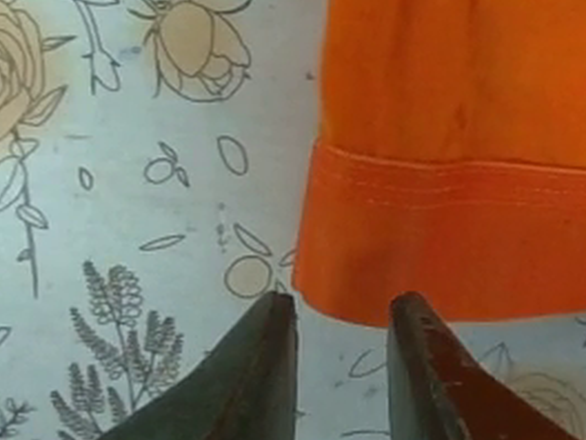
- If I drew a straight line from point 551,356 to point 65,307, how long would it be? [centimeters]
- About 10.5cm
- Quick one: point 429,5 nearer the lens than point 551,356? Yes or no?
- Yes
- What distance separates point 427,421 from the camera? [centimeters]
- About 9.7cm
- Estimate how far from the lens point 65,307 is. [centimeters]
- About 18.9cm
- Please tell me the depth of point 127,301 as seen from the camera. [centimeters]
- About 19.0cm
